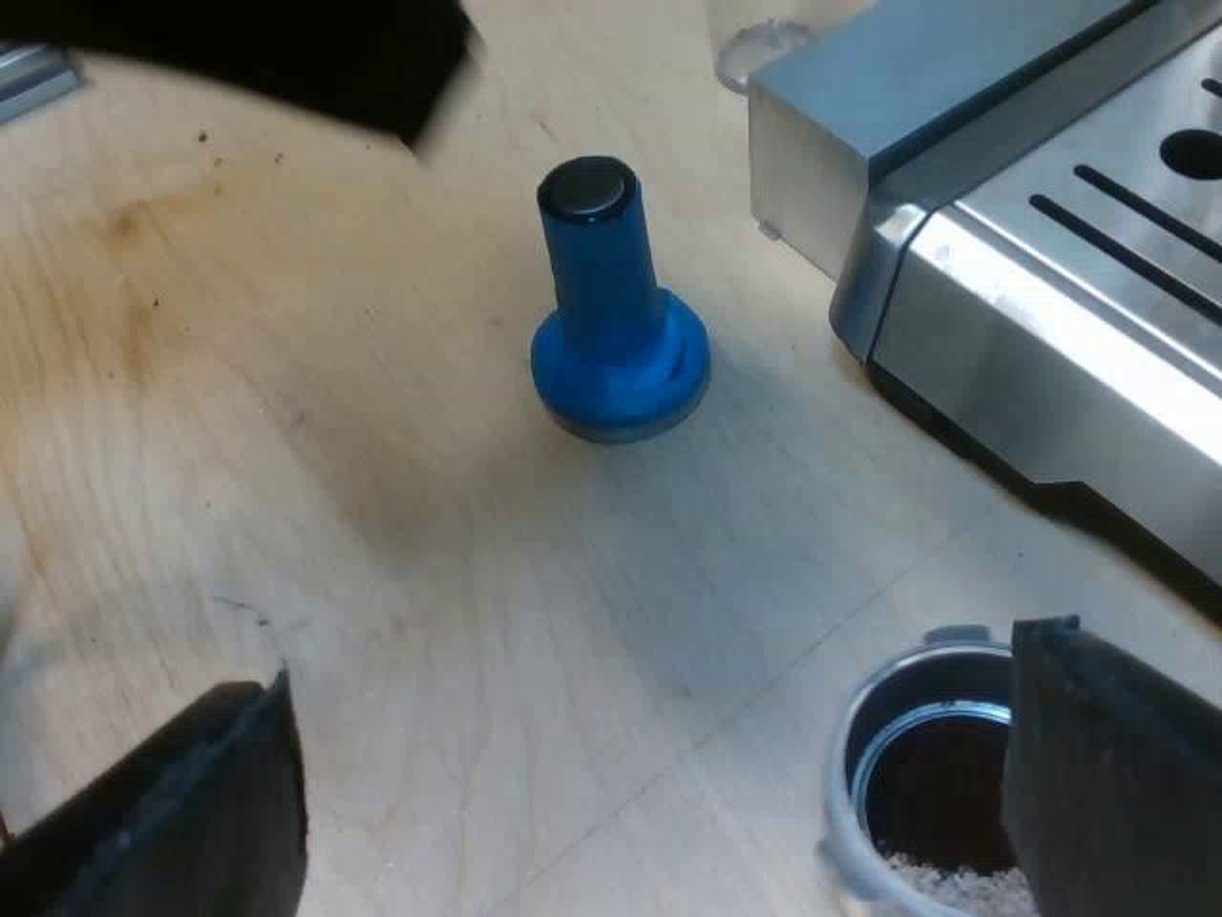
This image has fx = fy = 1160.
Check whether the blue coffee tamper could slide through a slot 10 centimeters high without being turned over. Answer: yep
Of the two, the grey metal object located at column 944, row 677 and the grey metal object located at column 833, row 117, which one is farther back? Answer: grey metal object located at column 833, row 117
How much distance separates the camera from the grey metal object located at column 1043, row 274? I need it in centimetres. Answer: 26.7
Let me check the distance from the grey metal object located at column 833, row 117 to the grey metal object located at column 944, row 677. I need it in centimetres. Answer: 15.8
